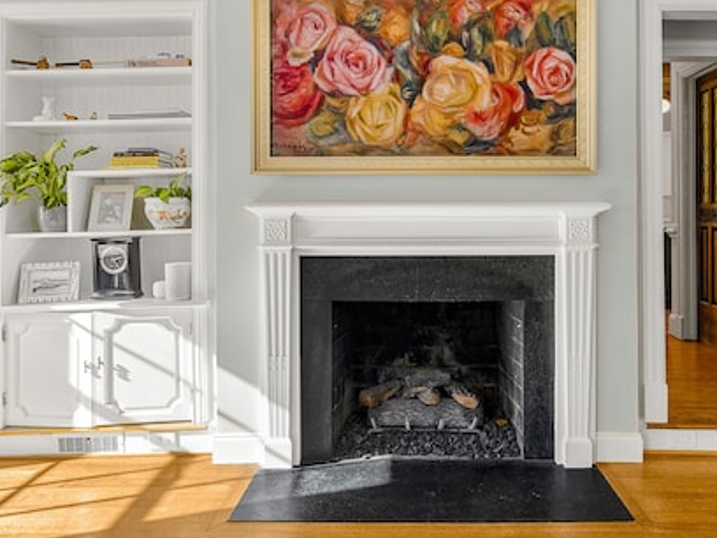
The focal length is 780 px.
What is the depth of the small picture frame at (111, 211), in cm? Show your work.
Edge pixels: (110, 184), (110, 232)
Actual size ≈ 25.2 cm
Size in pixels = 232 - 184 = 48 px
Distance from the camera = focal length × actual size / size in pixels = 780 × 25.2 / 48 = 409.5 cm
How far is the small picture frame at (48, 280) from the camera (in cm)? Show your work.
Edge pixels: (18, 283), (80, 281)
Actual size ≈ 31.6 cm
Size in pixels = √((80 - 18)² + (283 - 281)²) = 62 px
Distance from the camera = focal length × actual size / size in pixels = 780 × 31.6 / 62 = 397.5 cm
